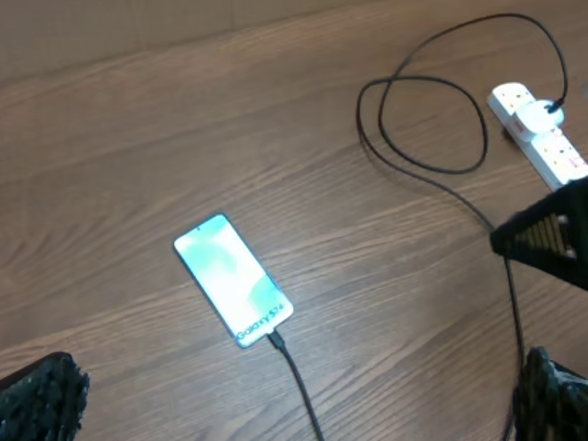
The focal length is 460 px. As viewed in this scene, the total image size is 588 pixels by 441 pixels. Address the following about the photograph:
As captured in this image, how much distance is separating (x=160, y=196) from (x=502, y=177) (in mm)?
483

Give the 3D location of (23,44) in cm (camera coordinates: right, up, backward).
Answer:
(-36.5, 23.7, -62.4)

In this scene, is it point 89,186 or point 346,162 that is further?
point 346,162

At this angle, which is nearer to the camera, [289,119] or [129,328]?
[129,328]

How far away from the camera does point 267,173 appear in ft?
2.073

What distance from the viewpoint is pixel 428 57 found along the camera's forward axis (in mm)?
752

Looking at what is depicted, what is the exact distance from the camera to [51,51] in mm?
651

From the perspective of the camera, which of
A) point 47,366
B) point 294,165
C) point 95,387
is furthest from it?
point 294,165

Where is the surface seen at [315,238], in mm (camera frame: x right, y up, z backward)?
(28, -24, -598)

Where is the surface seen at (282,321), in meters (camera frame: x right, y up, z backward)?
(-0.013, -0.119, -0.546)

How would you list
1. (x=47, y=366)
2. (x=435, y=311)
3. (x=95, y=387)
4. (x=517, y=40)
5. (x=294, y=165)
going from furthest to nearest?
(x=517, y=40) > (x=294, y=165) > (x=435, y=311) > (x=95, y=387) > (x=47, y=366)

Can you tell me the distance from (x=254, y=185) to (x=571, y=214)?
1.380 ft

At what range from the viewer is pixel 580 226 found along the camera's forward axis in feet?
0.854

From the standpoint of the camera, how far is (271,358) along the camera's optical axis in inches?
20.88

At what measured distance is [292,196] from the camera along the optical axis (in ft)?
2.038

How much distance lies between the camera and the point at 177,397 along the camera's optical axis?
0.505 m

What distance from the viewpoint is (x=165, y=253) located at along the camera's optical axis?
22.52 inches

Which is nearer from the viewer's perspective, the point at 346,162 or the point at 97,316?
the point at 97,316

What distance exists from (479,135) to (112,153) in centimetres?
53.4

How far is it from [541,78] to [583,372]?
47.5 cm

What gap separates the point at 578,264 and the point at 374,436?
329mm

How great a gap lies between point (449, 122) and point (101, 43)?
530 millimetres

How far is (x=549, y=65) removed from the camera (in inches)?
30.38
